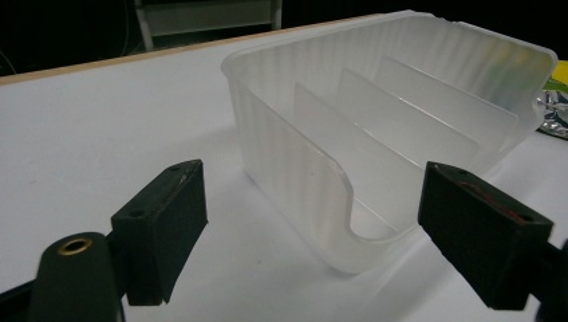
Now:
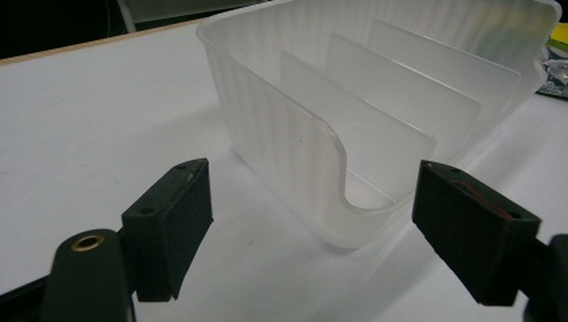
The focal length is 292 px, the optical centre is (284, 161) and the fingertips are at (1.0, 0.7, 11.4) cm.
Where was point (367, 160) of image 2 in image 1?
[372, 190]
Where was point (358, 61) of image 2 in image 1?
[366, 95]
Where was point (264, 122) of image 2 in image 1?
[278, 153]
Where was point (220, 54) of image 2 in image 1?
[241, 89]
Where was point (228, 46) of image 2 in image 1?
[248, 79]
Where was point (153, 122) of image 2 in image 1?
[171, 140]
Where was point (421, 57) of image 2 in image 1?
[425, 94]
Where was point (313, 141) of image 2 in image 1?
[323, 176]
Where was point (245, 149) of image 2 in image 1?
[258, 174]
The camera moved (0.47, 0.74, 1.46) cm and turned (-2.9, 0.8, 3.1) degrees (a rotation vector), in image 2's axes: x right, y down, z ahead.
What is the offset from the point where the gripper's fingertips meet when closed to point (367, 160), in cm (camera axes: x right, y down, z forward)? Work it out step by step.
In image 1: (372, 190)
Lens distortion: small
Corrected for the turn = (372, 190) rotated by (2.9, -0.8, -3.1) degrees = (368, 170)
Parallax in y = 170 - 160 = 10 px
Pixels from centre = 170 - 161 = 9 px
Depth = (focal length * move down - pixels from centre * move ahead) / parallax = (292 * 0.74 - 9 * 1.46) / 10 = (216.08 - 13.14) / 10 = 202.94 / 10 = 20.3 cm
Right of the camera = (x - centre x) * depth / focal length = (367 - 284) * 20.3 / 292 = 5.8 cm
Down from the camera = (y - centre y) * depth / focal length = (160 - 161) * 20.3 / 292 = -0.1 cm
Offset = (right, down, depth) - fingertips = (5.8, -0.1, 20.3) - (1.0, 0.7, 11.4) = (4.8, -0.8, 8.9) cm
If I closed now, would that point be between the fingertips? no
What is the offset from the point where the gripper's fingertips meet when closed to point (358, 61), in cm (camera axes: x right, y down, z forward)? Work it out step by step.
In image 1: (366, 95)
Lens distortion: small, but the parallax is too slight for a reliable depth
Depth by eye: about 23.9 cm
Right of the camera = (x - centre x) * depth / focal length = (358 - 284) * 23.9 / 292 = 6.1 cm
Down from the camera = (y - centre y) * depth / focal length = (61 - 161) * 23.9 / 292 = -8.2 cm
Offset = (right, down, depth) - fingertips = (6.1, -8.2, 23.9) - (1.0, 0.7, 11.4) = (5.1, -8.9, 12.5) cm
If I closed now, would that point be between the fingertips? no
